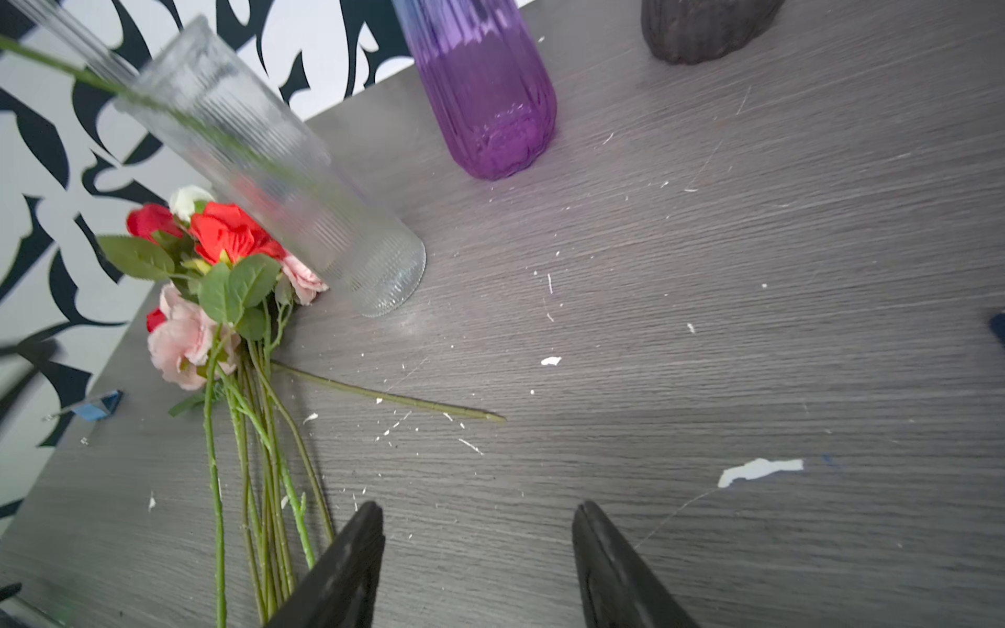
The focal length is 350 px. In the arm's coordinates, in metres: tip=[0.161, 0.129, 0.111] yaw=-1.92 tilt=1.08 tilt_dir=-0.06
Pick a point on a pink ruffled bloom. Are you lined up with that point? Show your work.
Pink ruffled bloom: at (179, 343)
Going straight down, the gripper lands at: (579, 526)
Error right in the picture ~ -0.316 m
Error up in the picture ~ 0.136 m
Picture right, in the arm's axes = (cos(yaw), sin(yaw)) = (cos(-1.92), sin(-1.92)) = (-0.342, -0.940)
Picture up, in the arm's axes = (-sin(yaw), cos(yaw)) = (0.940, -0.342)
Move = error right * picture right + error up * picture up = -0.316 * (-0.342, -0.940) + 0.136 * (0.940, -0.342) = (0.236, 0.251) m
Goal = tip + move = (0.161, 0.129) + (0.236, 0.251) = (0.397, 0.380) m
Length of the move = sqrt(0.236**2 + 0.251**2) = 0.345 m
Lined up (within 0.02 m)? 0.345 >= 0.02, so no
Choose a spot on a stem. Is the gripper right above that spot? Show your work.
Stem: at (403, 400)
Going straight down, the gripper lands at: (579, 526)
Error right in the picture ~ -0.120 m
Error up in the picture ~ 0.080 m
Picture right, in the arm's axes = (cos(yaw), sin(yaw)) = (cos(-1.92), sin(-1.92)) = (-0.342, -0.940)
Picture up, in the arm's axes = (-sin(yaw), cos(yaw)) = (0.940, -0.342)
Move = error right * picture right + error up * picture up = -0.120 * (-0.342, -0.940) + 0.080 * (0.940, -0.342) = (0.116, 0.085) m
Goal = tip + move = (0.161, 0.129) + (0.116, 0.085) = (0.277, 0.214) m
Length of the move = sqrt(0.116**2 + 0.085**2) = 0.144 m
Lined up (within 0.02 m)? 0.144 >= 0.02, so no
